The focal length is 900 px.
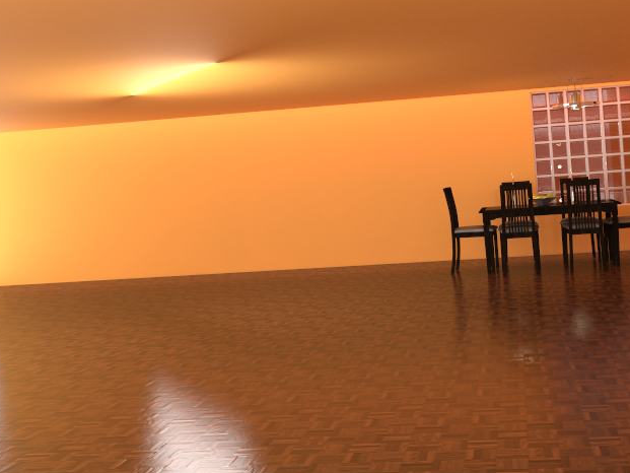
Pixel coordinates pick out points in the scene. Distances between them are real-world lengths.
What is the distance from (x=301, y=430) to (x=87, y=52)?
7.89 ft

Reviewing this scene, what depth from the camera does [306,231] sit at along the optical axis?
9.86 m

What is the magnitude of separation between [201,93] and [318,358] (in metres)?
3.11

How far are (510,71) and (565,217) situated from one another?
106 inches

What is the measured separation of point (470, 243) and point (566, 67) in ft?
9.51

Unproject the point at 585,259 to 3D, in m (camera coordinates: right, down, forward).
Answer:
(2.64, 0.23, 8.61)

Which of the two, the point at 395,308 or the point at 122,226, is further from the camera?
the point at 122,226

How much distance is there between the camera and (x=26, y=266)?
1061 centimetres

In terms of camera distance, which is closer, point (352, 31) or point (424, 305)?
point (352, 31)

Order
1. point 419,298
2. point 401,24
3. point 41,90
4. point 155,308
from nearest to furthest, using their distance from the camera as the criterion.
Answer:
point 401,24, point 41,90, point 419,298, point 155,308

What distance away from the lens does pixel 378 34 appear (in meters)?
4.73

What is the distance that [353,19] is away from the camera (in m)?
4.25

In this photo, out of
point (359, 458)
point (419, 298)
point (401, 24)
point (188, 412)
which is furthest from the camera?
point (419, 298)

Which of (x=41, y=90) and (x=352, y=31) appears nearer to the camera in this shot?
(x=352, y=31)

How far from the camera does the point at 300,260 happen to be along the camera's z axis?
390 inches

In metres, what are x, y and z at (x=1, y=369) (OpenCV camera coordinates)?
(-1.79, 0.76, 5.40)

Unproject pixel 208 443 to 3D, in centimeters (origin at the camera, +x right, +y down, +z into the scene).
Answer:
(-40, 78, 350)

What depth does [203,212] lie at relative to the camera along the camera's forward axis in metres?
10.1

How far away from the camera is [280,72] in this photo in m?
6.17

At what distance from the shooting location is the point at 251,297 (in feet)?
25.4

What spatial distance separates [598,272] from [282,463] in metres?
5.07

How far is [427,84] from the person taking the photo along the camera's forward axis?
769 cm

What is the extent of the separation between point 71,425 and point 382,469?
5.17ft
